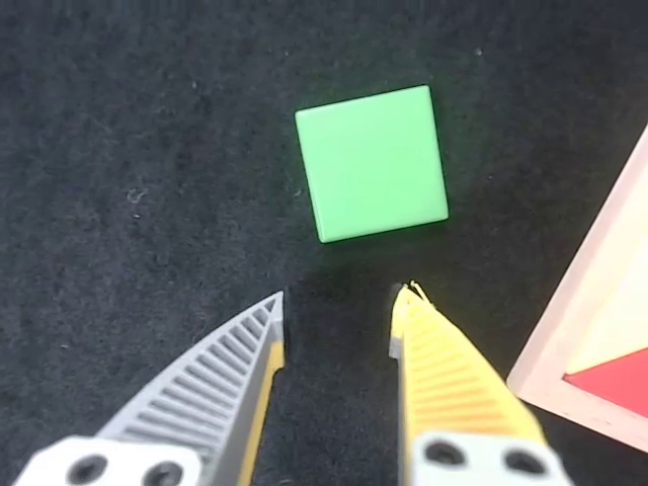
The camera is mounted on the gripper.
To fit around the green square at pixel (372,161), the fingers should spread 3.5 cm.
